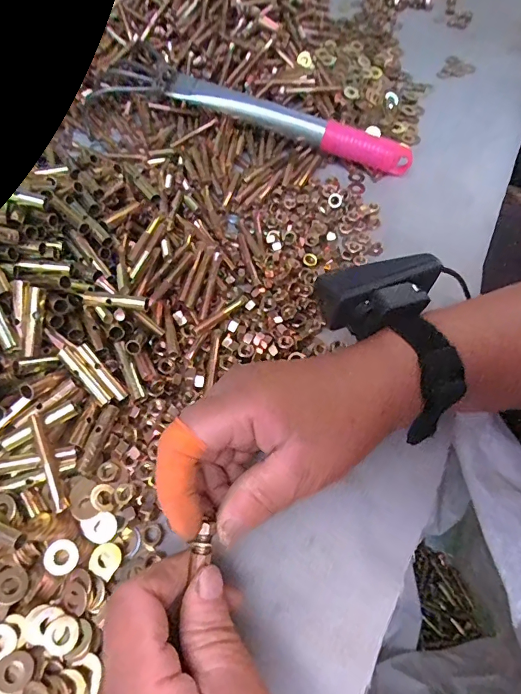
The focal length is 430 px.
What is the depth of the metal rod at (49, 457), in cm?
24.4
